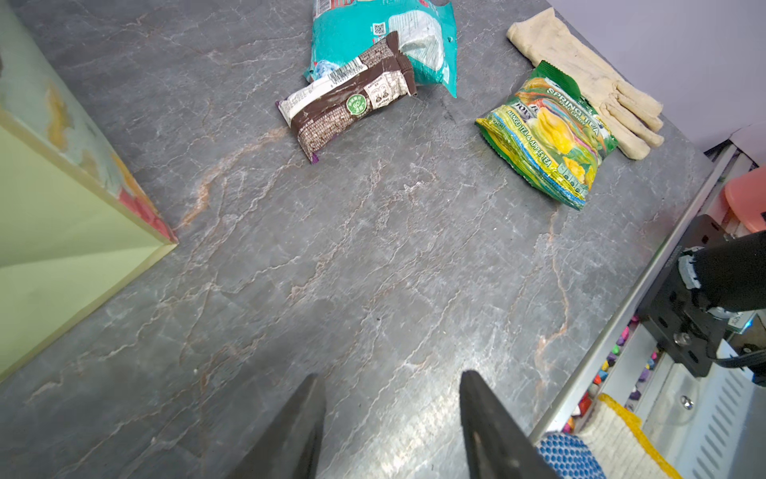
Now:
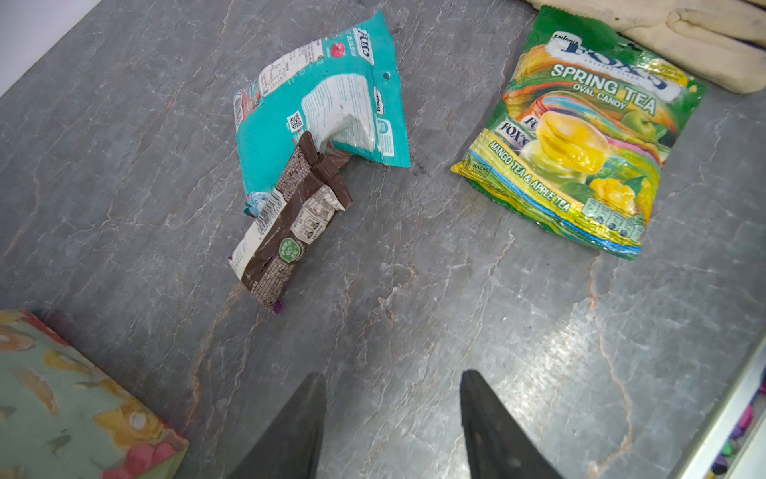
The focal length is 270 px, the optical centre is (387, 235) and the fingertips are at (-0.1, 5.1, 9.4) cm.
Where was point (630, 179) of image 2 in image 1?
[583, 164]
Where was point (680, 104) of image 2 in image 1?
[607, 142]
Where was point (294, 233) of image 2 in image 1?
[366, 91]
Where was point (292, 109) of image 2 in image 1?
[379, 19]
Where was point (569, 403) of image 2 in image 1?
[531, 295]
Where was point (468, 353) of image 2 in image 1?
[467, 243]
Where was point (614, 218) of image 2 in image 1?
[574, 179]
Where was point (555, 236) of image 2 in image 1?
[533, 189]
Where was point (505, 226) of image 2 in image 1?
[502, 173]
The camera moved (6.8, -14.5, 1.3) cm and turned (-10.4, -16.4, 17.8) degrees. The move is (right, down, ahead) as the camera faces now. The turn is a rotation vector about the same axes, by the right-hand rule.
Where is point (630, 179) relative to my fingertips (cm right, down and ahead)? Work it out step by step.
In image 1: (583, 164)
Lens distortion: small
Without the rotation = (583, 164) rotated by (10.4, 16.4, -17.8) degrees = (711, -26)
Disparity in y = -26 − 179 = -205 px
Pixels from centre = -26 − 235 = -261 px
Depth = (focal length × move down − pixels from centre × move ahead) / disparity = (270 × (-14.5) − (-261) × 1.3) / (-205) = (-3915 − (-339.3)) / (-205) = -3575.7 / (-205) = 17.4 cm
Right of the camera ≈ 15.7 cm
Down from the camera ≈ -3.4 cm
Offset = (right, down, depth) − fingertips = (15.7, -3.4, 17.4) − (-0.1, 5.1, 9.4) = (15.8, -8.5, 8.0) cm
Between the fingers? no
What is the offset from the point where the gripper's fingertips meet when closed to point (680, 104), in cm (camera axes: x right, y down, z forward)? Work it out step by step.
In image 1: (607, 142)
Lens distortion: small
Without the rotation = (607, 142) rotated by (10.4, 16.4, -17.8) degrees = (752, -82)
Disparity in y = -82 − 104 = -186 px
Pixels from centre = -82 − 235 = -317 px
Depth = (focal length × move down − pixels from centre × move ahead) / disparity = (270 × (-14.5) − (-317) × 1.3) / (-186) = (-3915 − (-412.1)) / (-186) = -3502.9 / (-186) = 18.8 cm
Right of the camera ≈ 20.5 cm
Down from the camera ≈ -8.6 cm
Offset = (right, down, depth) − fingertips = (20.5, -8.6, 18.8) − (-0.1, 5.1, 9.4) = (20.6, -13.7, 9.4) cm
Between the fingers? no
